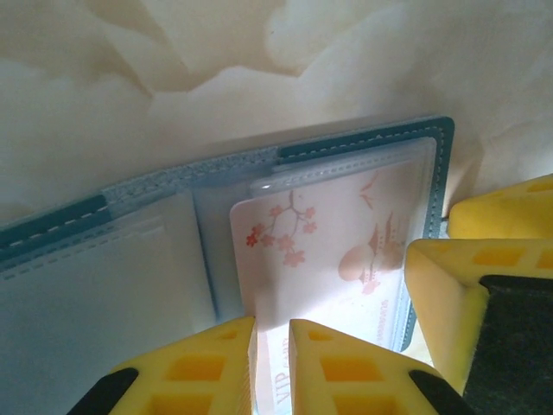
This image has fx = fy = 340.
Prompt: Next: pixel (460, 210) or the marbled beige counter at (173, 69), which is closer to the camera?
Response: The marbled beige counter at (173, 69) is closest.

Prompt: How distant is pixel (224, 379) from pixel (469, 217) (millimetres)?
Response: My estimate is 102 mm.

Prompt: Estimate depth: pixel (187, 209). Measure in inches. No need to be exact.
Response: I'd say 3 in.

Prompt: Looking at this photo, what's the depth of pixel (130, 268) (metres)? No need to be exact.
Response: It's roughly 0.08 m from the lens.

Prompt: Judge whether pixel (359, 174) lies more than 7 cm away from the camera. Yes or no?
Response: yes

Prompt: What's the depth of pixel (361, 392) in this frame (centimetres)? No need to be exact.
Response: About 6 cm.

